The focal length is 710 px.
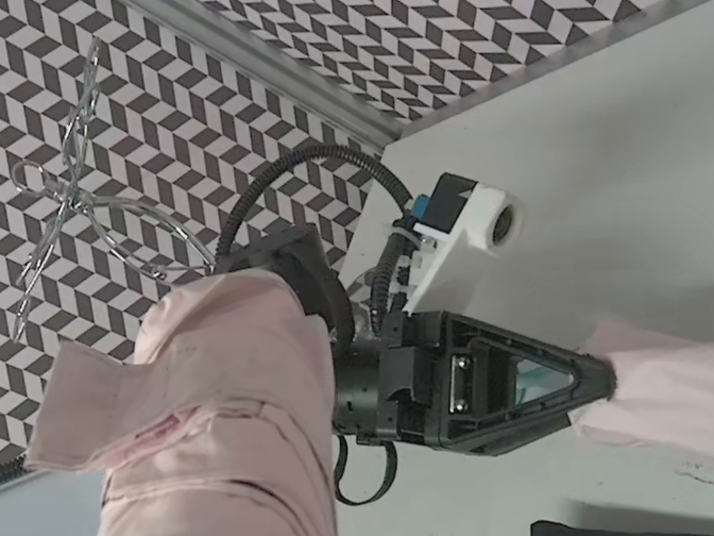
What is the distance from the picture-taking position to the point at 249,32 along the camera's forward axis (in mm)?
776

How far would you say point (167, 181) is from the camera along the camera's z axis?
2.510 feet

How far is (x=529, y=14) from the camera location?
64.3 cm

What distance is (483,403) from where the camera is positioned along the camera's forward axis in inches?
15.05

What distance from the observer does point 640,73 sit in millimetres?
556

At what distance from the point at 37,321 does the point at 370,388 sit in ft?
1.521

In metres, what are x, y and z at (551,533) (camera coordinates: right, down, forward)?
(0.097, 0.132, 0.400)

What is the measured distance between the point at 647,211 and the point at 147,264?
0.471 metres

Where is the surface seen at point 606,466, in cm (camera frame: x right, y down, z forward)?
(12.9, 10.4, 42.9)

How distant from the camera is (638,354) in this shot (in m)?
0.389

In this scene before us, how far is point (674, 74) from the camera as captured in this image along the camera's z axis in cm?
52.9

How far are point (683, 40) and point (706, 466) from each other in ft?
0.876

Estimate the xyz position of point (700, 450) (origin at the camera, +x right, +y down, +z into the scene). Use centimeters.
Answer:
(14.9, 8.0, 36.7)

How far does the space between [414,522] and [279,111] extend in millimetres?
465

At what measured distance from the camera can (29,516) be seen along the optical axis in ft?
1.148

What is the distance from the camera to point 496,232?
14.13 inches

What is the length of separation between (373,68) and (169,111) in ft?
0.700
